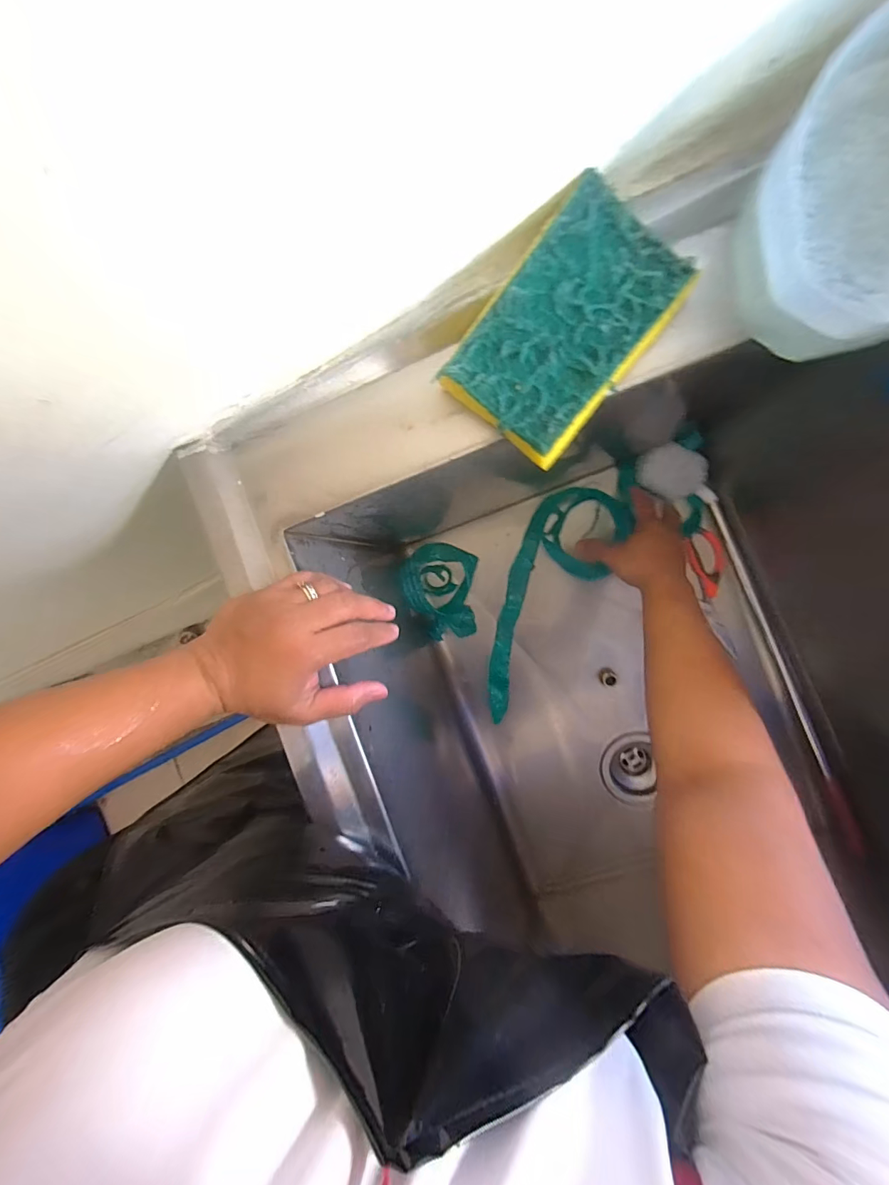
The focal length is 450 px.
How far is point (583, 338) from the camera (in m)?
0.269
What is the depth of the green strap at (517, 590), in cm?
68.5
